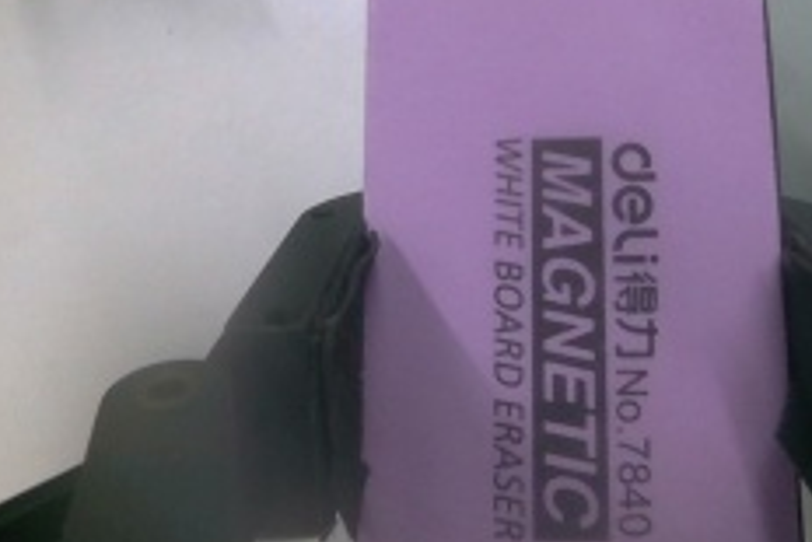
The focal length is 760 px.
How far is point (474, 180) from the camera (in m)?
0.091
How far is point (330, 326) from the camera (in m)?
0.072
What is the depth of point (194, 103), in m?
0.226
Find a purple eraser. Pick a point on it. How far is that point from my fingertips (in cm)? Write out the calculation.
Where the fingertips would meet: pixel (556, 246), depth: about 11.2 cm
Purple eraser: pixel (582, 494), depth: about 8.4 cm
Ahead = object depth - fingertip depth = 8.4 - 11.2 = -2.8 cm
Right of the fingertips: about 0.1 cm
Down from the fingertips: about 2.6 cm
Distance = sqrt(ahead^2 + right^2 + down^2) = sqrt((-2.8)^2 + 0.1^2 + 2.6^2) = 3.8 cm
